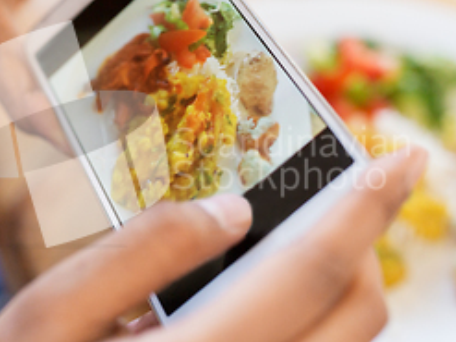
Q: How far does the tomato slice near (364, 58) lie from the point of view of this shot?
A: ~55 centimeters
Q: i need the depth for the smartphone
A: ~27 centimeters
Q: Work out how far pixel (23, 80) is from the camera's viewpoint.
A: ~32 centimeters
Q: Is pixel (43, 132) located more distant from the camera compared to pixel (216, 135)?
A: Yep
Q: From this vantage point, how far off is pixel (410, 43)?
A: ~56 centimeters
